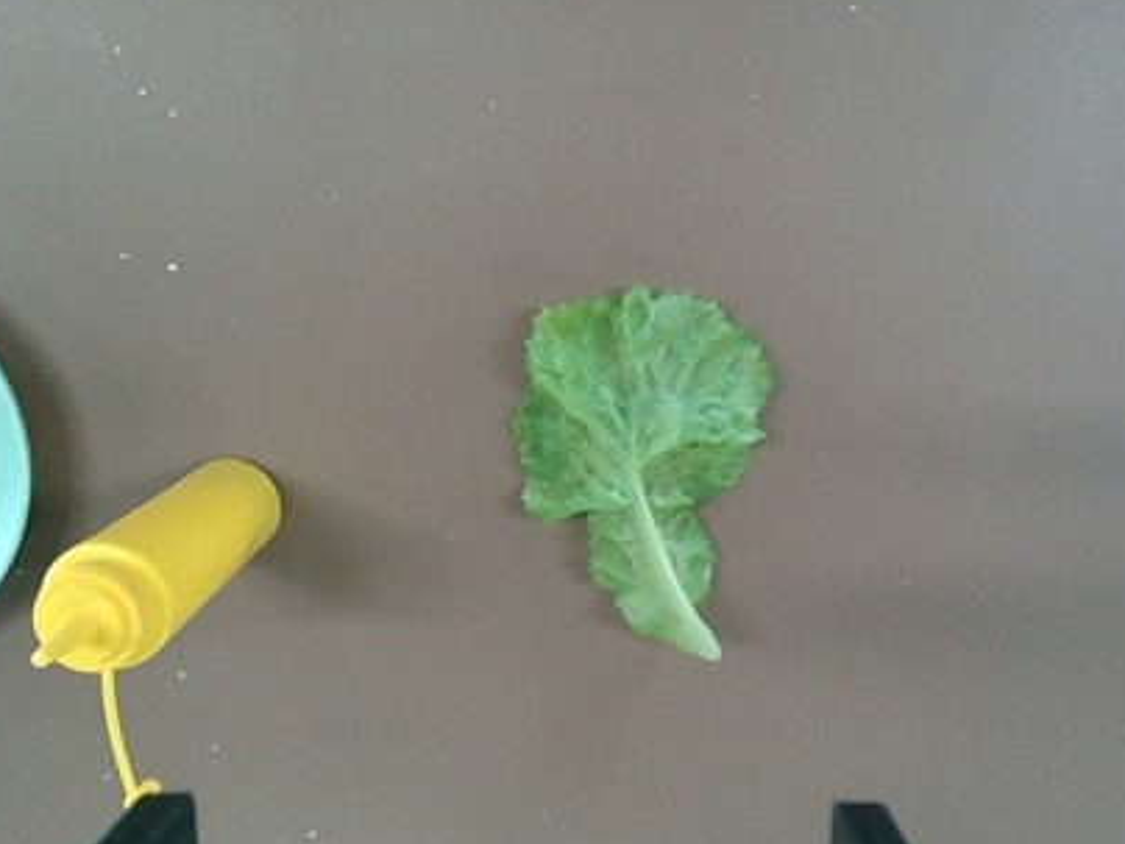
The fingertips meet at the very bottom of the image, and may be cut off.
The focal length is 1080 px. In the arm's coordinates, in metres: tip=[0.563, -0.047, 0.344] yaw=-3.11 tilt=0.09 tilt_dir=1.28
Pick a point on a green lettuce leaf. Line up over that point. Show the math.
Green lettuce leaf: at (639, 413)
Going straight down, the gripper lands at: (583, 422)
Error right in the image ~ 0.025 m
Error up in the image ~ 0.004 m
Image right, in the arm's axes = (cos(yaw), sin(yaw)) = (cos(-3.11), sin(-3.11)) = (-1.000, -0.032)
Image up, in the arm's axes = (-sin(yaw), cos(yaw)) = (0.032, -1.000)
Move = error right * image right + error up * image up = 0.025 * (-1.000, -0.032) + 0.004 * (0.032, -1.000) = (-0.025, -0.005) m
Target = tip + move = (0.563, -0.047) + (-0.025, -0.005) = (0.538, -0.052) m
Distance to move = sqrt((-0.025)**2 + (-0.005)**2) = 0.025 m
Lined up to begin with (within 0.02 m)? 0.025 >= 0.02, so no
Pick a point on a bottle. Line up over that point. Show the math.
Bottle: at (126, 589)
Going straight down, the gripper lands at: (583, 422)
Error right in the image ~ -0.154 m
Error up in the image ~ -0.033 m
Image right, in the arm's axes = (cos(yaw), sin(yaw)) = (cos(-3.11), sin(-3.11)) = (-1.000, -0.032)
Image up, in the arm's axes = (-sin(yaw), cos(yaw)) = (0.032, -1.000)
Move = error right * image right + error up * image up = -0.154 * (-1.000, -0.032) + (-0.033) * (0.032, -1.000) = (0.153, 0.038) m
Target = tip + move = (0.563, -0.047) + (0.153, 0.038) = (0.716, -0.009) m
Distance to move = sqrt(0.153**2 + 0.038**2) = 0.158 m
Lined up to begin with (within 0.02 m)? 0.158 >= 0.02, so no
